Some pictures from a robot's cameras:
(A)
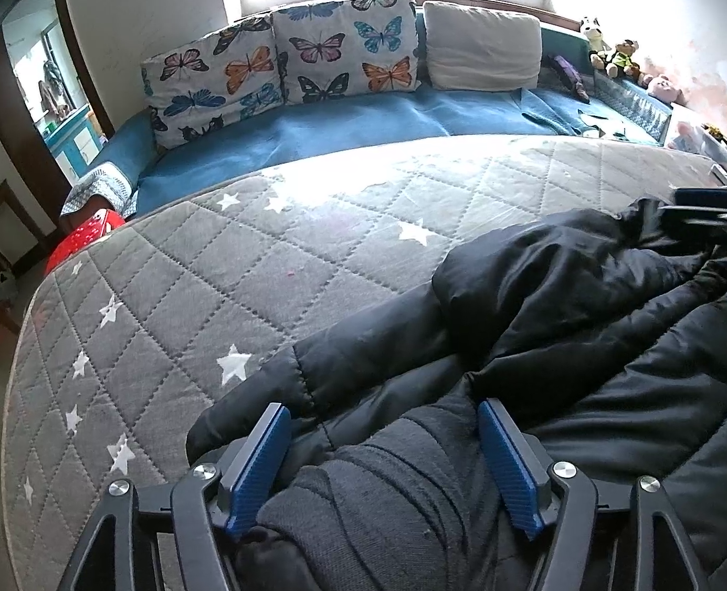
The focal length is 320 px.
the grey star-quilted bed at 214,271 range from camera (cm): 22.1
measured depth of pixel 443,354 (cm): 14.2
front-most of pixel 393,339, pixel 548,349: pixel 548,349
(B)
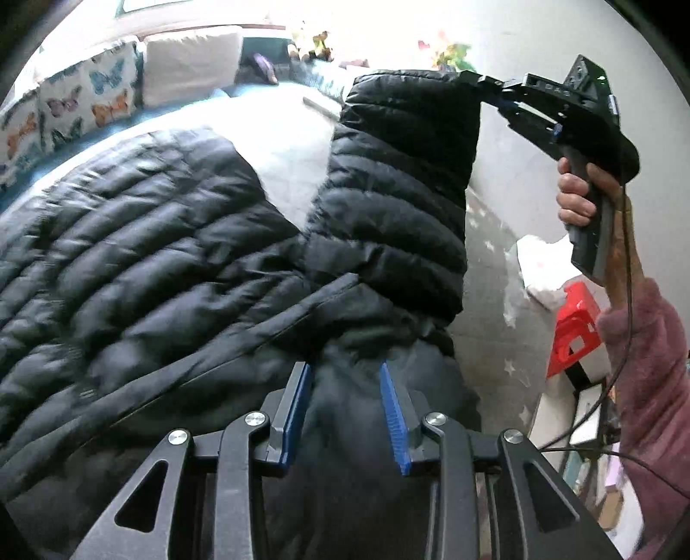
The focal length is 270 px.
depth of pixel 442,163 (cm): 20.4
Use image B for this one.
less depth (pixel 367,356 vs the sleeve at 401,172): pixel 367,356
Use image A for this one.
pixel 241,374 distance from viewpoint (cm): 17.1
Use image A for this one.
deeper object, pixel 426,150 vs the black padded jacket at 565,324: pixel 426,150
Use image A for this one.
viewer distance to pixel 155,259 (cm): 24.2
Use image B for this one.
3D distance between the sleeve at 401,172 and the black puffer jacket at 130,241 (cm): 23.0
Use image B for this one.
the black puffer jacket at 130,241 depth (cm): 15.6
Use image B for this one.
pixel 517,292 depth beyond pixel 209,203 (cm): 14.8
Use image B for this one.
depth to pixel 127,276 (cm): 14.8
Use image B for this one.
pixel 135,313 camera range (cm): 14.0
